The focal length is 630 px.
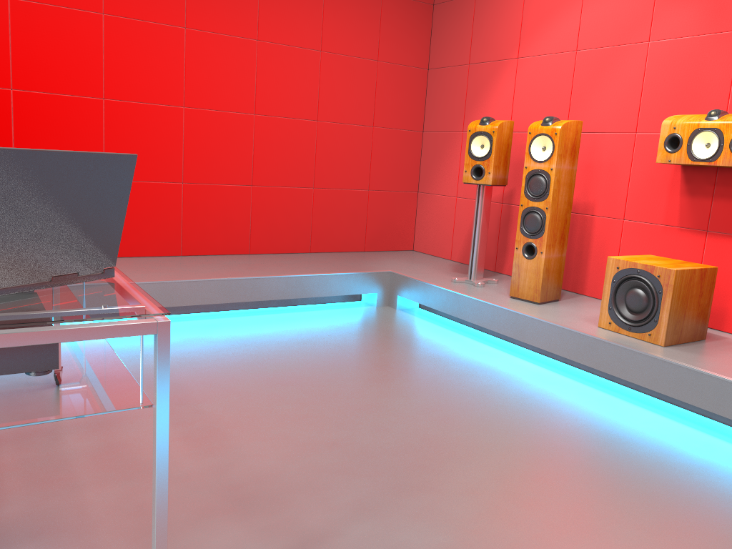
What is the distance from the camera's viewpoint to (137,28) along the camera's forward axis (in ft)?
13.0

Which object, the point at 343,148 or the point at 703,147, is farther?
the point at 343,148

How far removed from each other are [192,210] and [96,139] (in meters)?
0.75

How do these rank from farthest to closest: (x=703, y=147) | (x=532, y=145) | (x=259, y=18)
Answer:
(x=259, y=18) → (x=532, y=145) → (x=703, y=147)

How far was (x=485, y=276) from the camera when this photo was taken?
443cm

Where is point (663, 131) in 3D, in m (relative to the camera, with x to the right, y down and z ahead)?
(1.53, -0.73, 3.25)

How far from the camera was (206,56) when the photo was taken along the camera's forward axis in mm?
4215

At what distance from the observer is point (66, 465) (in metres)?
1.97

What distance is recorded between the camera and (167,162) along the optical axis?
13.8 ft

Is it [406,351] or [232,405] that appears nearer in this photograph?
[232,405]

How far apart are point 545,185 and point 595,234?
2.01 feet

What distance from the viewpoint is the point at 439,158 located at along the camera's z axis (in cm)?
511

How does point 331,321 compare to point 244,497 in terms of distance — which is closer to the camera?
point 244,497

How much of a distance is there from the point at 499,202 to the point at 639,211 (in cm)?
112

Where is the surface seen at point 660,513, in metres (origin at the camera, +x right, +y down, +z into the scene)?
(0.90, 0.73, 1.93)

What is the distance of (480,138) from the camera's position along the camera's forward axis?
393 centimetres

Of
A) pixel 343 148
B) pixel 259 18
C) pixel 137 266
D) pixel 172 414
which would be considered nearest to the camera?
pixel 172 414

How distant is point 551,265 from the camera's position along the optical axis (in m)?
3.62

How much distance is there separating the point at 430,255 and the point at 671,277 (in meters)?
2.55

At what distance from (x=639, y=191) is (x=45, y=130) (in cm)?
351

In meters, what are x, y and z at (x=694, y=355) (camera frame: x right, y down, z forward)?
(1.44, 0.36, 2.78)

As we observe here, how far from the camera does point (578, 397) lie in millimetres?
2889

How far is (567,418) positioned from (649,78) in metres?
2.07
